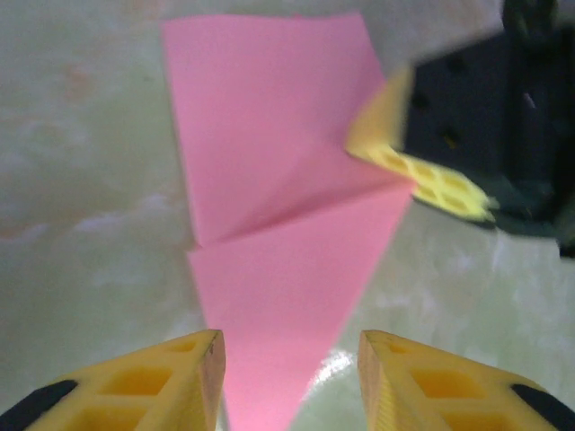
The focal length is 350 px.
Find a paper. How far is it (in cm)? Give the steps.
Pixel: (296, 219)
Edges: (276, 18), (318, 365)
Size in pixels = √((318 − 276)² + (365 − 18)²) = 350 px
Actual size ≈ 17.1 cm
Depth = focal length × actual size / size in pixels = 350 × 17.1 / 350 = 17.1 cm
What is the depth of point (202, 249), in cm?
15.2
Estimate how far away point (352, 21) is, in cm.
19.6
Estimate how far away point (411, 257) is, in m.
0.193
